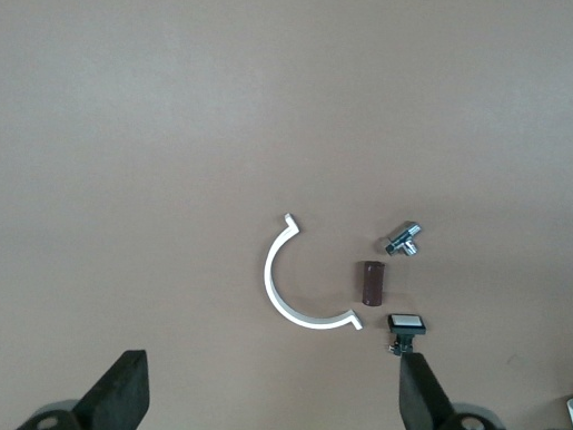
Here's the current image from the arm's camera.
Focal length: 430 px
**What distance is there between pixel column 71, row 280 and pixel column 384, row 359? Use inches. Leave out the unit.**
19.6

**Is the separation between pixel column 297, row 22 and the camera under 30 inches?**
yep

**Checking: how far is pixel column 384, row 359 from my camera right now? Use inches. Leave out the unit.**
26.1

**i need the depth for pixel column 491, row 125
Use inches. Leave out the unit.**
23.5

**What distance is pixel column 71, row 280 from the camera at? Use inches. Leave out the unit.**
26.4

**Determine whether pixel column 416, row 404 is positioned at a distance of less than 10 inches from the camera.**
yep

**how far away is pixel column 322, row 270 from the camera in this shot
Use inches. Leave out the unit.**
25.4

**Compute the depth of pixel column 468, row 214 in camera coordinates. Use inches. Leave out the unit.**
24.4

